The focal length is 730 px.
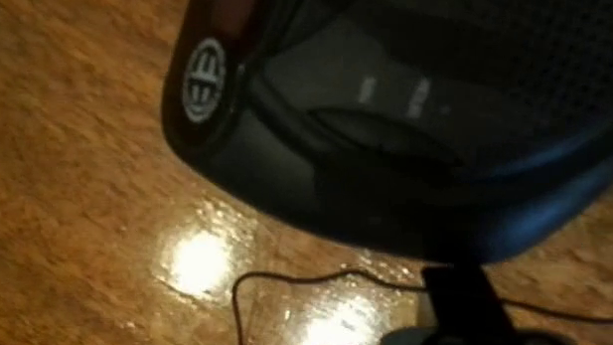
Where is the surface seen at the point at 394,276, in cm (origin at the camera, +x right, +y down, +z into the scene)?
(2.4, 2.9, 19.9)

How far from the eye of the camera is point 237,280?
20.5 centimetres

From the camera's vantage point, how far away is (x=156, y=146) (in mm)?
200

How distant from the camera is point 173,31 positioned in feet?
0.633

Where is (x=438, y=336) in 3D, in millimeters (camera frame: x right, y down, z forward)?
(24, 30, 129)

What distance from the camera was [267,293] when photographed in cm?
20.5

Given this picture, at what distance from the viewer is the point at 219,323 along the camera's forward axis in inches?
8.19

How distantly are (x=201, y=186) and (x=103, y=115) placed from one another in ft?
0.105

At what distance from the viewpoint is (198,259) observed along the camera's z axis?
205 millimetres

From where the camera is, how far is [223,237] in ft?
0.665

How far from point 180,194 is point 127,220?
0.017 meters

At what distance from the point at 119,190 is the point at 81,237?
0.018m

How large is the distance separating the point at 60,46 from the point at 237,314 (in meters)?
0.087

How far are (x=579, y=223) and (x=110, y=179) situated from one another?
5.01 inches

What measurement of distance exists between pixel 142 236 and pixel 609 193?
4.98 inches

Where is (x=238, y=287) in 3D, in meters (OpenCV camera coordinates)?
(-0.019, 0.033, 0.205)

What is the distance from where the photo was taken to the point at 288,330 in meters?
0.206

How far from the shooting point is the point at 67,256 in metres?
0.209
